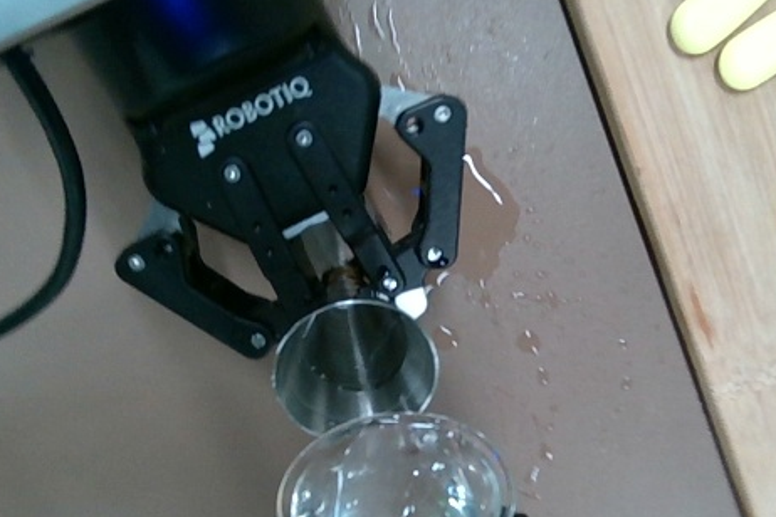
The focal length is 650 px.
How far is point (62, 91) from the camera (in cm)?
28.2
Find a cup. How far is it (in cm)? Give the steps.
Pixel: (356, 368)
Edges: (272, 381), (432, 343)
Size in pixels = sqrt((432 - 272)^2 + (381 - 343)^2) = 164 px
Physical size ≈ 4.7 cm
Depth = focal length * physical size / size in pixels = 650 * 4.7 / 164 = 18.6 cm
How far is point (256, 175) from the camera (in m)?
0.179
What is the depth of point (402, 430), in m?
0.166
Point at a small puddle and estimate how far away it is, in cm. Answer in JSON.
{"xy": [487, 182], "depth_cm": 29.5}
